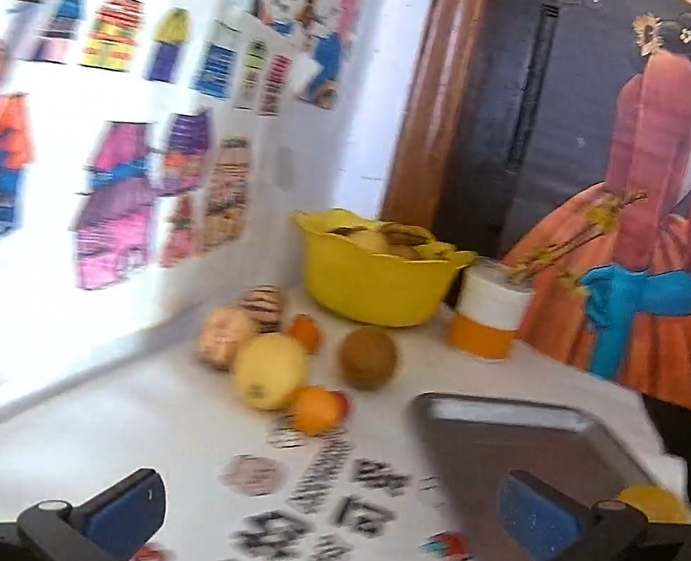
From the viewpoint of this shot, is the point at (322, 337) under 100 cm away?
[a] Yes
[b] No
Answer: a
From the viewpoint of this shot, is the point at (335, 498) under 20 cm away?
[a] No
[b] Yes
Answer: a
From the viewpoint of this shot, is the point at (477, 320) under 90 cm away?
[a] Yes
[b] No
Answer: a
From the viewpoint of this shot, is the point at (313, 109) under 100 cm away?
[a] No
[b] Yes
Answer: b
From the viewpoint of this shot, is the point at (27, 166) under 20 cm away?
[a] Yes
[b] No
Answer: b
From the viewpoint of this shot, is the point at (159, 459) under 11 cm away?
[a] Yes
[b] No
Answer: b
